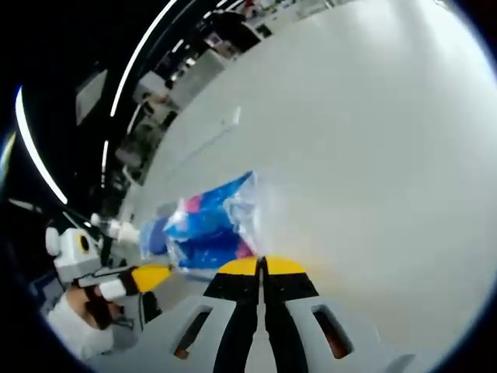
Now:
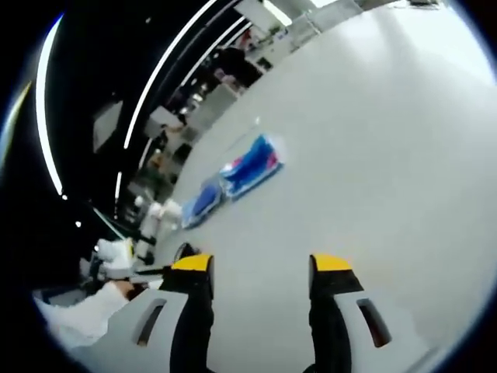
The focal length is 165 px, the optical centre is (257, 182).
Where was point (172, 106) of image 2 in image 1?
[161, 71]
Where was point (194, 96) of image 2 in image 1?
[187, 60]
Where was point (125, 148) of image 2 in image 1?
[111, 115]
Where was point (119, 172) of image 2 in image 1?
[106, 141]
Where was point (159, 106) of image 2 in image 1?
[149, 70]
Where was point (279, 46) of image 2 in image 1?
[283, 14]
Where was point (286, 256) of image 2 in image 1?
out of view
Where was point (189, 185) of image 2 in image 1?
[155, 185]
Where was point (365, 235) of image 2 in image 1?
out of view
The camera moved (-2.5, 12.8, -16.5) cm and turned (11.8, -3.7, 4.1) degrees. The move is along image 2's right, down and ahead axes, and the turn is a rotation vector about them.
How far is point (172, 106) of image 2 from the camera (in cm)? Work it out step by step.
Match in image 1: (161, 71)
Lens distortion: too large to triangulate
Depth ≈ 311.5 cm
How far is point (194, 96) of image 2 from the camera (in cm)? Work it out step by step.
Match in image 1: (187, 60)
Lens distortion: too large to triangulate
Depth ≈ 314.4 cm
